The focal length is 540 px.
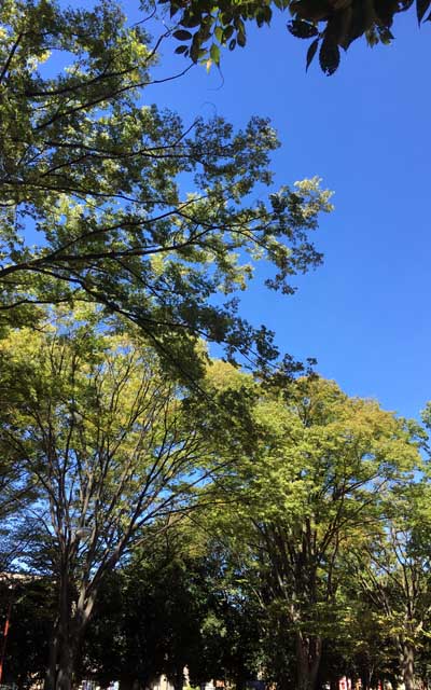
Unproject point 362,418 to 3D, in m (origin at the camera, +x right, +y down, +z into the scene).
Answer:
(4.60, 2.31, 17.03)

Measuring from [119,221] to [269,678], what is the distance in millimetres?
25487

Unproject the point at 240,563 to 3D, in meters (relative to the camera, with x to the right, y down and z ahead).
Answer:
(1.03, 8.88, 22.16)

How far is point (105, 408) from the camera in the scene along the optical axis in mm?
13422

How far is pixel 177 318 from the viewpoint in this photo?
734 cm

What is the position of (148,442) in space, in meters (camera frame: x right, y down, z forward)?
(-1.78, 2.58, 14.41)

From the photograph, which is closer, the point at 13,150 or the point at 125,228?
the point at 13,150

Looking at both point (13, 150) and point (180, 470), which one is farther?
point (180, 470)

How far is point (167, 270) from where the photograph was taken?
7918 mm

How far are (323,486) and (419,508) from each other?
9.95ft

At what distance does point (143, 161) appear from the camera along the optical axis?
6875 millimetres

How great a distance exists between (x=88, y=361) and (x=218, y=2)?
981cm

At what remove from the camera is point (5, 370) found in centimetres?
1108

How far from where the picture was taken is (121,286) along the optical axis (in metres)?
7.57

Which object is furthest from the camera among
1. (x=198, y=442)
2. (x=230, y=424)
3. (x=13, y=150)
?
(x=198, y=442)

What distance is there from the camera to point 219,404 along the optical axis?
8.02m

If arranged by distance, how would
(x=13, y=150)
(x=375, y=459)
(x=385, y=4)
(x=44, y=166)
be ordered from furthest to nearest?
1. (x=375, y=459)
2. (x=44, y=166)
3. (x=13, y=150)
4. (x=385, y=4)

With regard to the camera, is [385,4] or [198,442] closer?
[385,4]

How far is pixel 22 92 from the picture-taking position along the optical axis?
5570 mm

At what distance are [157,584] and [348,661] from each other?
41.7ft

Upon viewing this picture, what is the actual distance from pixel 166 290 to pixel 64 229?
1728mm

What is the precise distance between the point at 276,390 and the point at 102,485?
7349mm

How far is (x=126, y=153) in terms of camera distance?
644 cm
